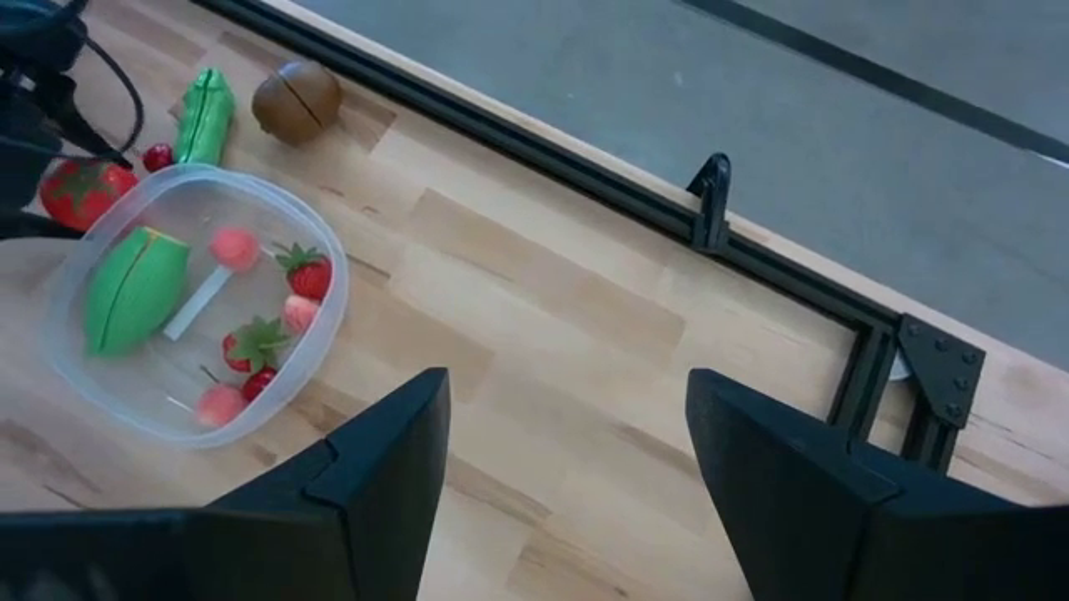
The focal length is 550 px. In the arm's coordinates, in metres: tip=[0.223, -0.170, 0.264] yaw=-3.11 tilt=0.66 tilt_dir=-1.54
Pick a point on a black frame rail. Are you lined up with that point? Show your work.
Black frame rail: at (944, 359)
Spot straight below the gripper: (548, 447)
Error right in the image ≈ 0.272 m
Error up in the image ≈ 0.056 m
Image right, in the arm's axes = (cos(yaw), sin(yaw)) = (cos(-3.11), sin(-3.11)) = (-1.000, -0.032)
Image up, in the arm's axes = (-sin(yaw), cos(yaw)) = (0.032, -1.000)
Move = error right * image right + error up * image up = 0.272 * (-1.000, -0.032) + 0.056 * (0.032, -1.000) = (-0.270, -0.065) m
New position = tip + move = (0.223, -0.170) + (-0.270, -0.065) = (-0.047, -0.235) m
Distance to move = sqrt((-0.270)^2 + (-0.065)^2) = 0.278 m
Lined up (within 0.02 m)? 0.278 >= 0.02, so no
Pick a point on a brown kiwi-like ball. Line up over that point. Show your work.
Brown kiwi-like ball: at (298, 94)
Spot straight below the gripper: (548, 447)
Error right in the image ≈ -0.180 m
Error up in the image ≈ 0.244 m
Image right, in the arm's axes = (cos(yaw), sin(yaw)) = (cos(-3.11), sin(-3.11)) = (-1.000, -0.032)
Image up, in the arm's axes = (-sin(yaw), cos(yaw)) = (0.032, -1.000)
Move = error right * image right + error up * image up = -0.180 * (-1.000, -0.032) + 0.244 * (0.032, -1.000) = (0.188, -0.238) m
New position = tip + move = (0.223, -0.170) + (0.188, -0.238) = (0.411, -0.408) m
Distance to move = sqrt(0.188^2 + (-0.238)^2) = 0.303 m
Lined up to begin with (within 0.02 m)? 0.303 >= 0.02, so no
